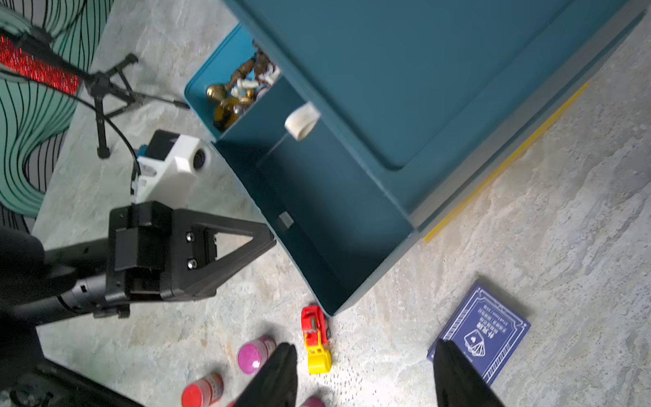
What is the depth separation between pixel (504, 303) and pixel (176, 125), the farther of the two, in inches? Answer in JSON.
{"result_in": 8.6}
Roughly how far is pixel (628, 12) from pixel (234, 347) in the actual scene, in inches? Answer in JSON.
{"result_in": 17.7}
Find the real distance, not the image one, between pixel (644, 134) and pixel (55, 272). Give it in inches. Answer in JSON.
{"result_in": 21.5}
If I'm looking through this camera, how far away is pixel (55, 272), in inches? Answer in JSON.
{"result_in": 9.4}
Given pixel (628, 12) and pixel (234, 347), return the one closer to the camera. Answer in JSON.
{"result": "pixel (628, 12)"}
